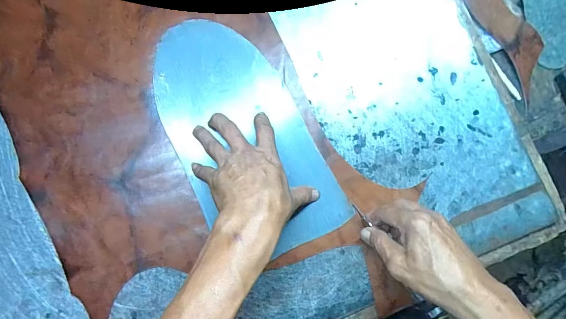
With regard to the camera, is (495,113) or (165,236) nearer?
(165,236)

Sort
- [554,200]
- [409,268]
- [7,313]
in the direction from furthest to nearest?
[554,200]
[7,313]
[409,268]

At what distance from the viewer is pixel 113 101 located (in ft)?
1.288

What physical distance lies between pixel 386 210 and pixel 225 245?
17.8 cm

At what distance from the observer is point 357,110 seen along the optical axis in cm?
42.2

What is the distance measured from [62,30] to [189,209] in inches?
10.16

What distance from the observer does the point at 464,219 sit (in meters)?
0.413

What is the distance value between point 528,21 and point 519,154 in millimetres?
202

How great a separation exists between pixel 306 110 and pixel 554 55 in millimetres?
373

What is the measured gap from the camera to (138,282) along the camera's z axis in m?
0.377

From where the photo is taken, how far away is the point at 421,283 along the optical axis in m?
0.299

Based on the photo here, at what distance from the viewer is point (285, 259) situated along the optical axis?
0.398m

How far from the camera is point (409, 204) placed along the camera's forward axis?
35.2 centimetres

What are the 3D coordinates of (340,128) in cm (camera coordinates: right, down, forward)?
(7.2, -3.9, 41.8)

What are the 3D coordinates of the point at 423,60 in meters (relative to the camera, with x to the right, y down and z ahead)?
(0.183, -0.128, 0.434)

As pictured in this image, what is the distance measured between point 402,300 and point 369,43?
324 mm

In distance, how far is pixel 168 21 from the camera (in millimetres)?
404

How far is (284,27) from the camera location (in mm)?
425

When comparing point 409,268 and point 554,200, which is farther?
point 554,200

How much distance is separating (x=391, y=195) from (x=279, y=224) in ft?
0.597

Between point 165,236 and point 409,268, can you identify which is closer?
point 409,268

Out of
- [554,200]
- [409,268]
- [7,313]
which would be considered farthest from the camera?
[554,200]

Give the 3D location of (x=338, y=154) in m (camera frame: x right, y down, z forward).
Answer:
(0.069, -0.007, 0.414)
